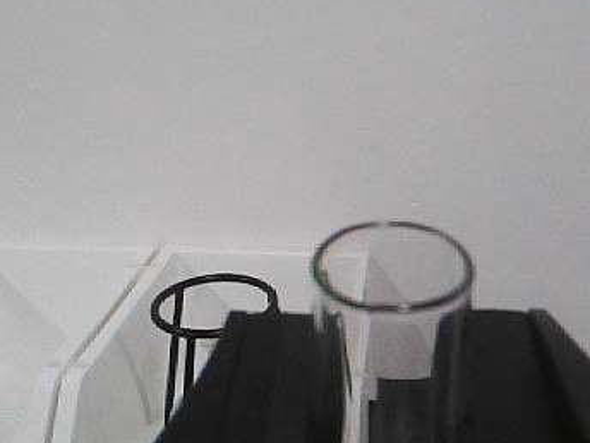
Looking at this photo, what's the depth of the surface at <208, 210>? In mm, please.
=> 681 millimetres
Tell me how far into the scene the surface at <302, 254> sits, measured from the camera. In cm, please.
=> 68.0 centimetres
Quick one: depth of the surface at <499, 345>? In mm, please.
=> 103 millimetres
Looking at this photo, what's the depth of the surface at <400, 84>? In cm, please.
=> 61.9 centimetres
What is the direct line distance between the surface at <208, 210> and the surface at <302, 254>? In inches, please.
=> 3.2 inches
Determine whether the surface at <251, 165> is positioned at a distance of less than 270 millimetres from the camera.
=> no
